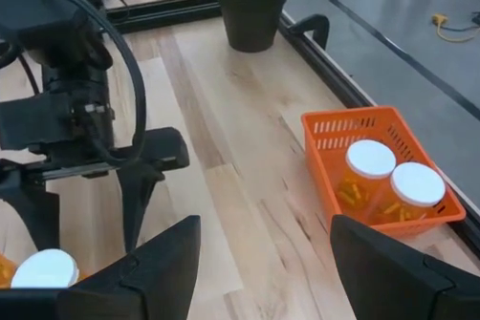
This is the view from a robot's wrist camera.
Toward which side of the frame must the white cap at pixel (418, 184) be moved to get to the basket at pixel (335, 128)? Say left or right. left
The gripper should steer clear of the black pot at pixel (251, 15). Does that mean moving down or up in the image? down
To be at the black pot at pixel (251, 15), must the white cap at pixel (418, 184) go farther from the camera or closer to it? farther
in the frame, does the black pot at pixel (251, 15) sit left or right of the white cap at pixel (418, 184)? left
